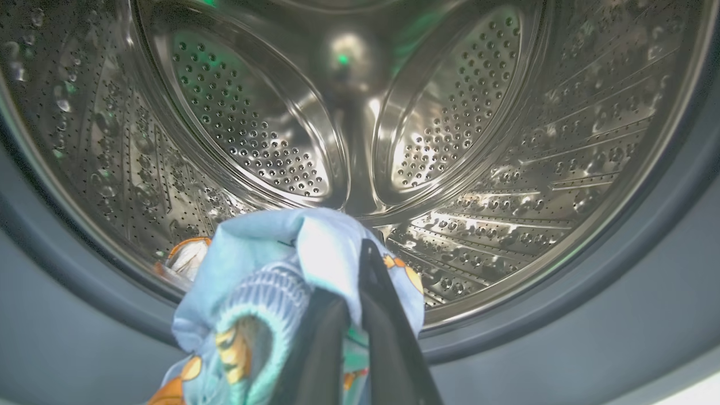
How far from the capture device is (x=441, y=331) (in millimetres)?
209

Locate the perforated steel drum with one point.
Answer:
[254, 118]

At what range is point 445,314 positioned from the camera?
0.718ft

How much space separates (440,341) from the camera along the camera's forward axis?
204mm

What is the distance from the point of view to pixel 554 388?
14.4 cm

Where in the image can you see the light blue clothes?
(265, 285)

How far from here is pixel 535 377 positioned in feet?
0.504

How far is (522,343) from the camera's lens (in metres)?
0.170

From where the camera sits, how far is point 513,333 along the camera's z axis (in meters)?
0.177
